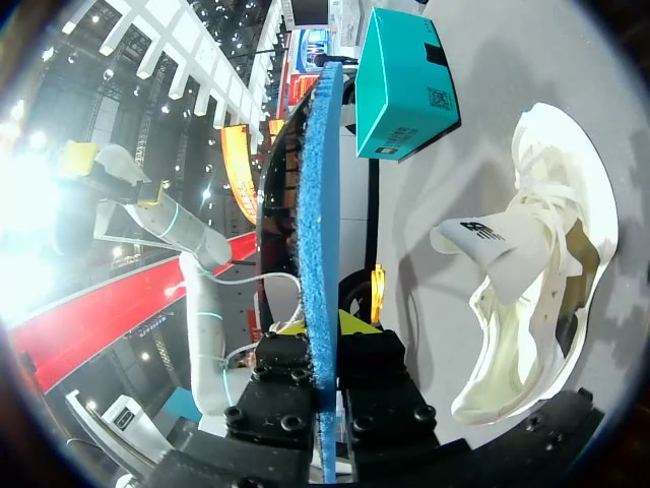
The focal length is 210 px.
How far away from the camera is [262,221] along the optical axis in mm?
2593

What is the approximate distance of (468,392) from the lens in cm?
11.9

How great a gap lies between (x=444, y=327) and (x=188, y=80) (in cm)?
720.3

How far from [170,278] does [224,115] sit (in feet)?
16.739

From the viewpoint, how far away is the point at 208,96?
4656 millimetres

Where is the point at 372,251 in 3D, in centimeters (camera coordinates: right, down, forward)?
(53.6, 22.1, 267.3)

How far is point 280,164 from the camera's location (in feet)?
8.530

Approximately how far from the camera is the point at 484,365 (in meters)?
0.124

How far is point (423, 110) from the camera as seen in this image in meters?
0.293

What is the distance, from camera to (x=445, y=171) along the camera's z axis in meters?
0.370

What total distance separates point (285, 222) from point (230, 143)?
167.02 inches

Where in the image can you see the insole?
[317,234]

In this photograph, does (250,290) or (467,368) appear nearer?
(467,368)

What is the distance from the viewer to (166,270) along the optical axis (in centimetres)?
398.3

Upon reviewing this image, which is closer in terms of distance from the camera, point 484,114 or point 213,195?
point 484,114

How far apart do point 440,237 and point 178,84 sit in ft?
21.453

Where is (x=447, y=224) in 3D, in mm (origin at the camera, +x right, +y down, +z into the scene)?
(61, -5, 100)

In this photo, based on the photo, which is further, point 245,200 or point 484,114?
point 245,200
